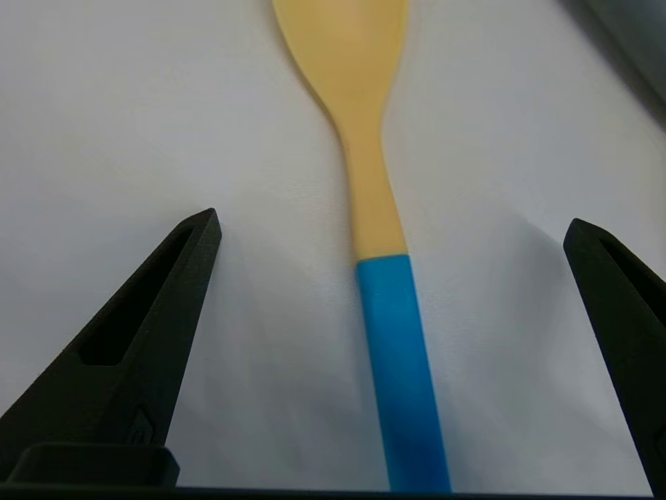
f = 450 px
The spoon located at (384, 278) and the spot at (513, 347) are five centimetres apart.
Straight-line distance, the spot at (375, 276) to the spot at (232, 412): six centimetres.
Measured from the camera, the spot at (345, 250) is fourteen centimetres away.
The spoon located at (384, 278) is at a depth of thirteen centimetres.
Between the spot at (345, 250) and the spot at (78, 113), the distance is nine centimetres.
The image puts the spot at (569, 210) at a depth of fifteen centimetres.
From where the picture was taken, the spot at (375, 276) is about thirteen centimetres away.
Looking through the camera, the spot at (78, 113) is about thirteen centimetres away.
